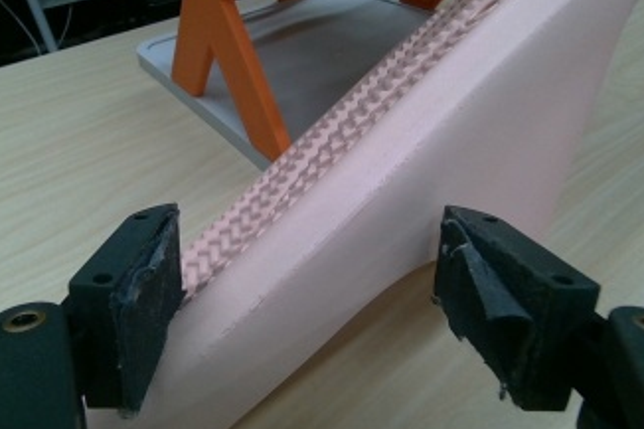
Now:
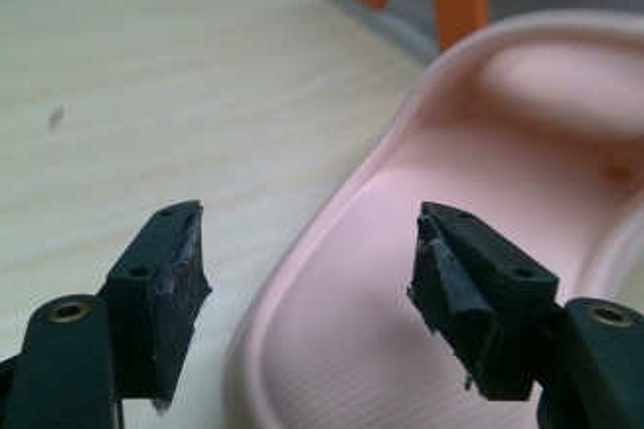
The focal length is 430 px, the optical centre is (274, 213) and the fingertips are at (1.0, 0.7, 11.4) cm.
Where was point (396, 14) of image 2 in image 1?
[214, 100]
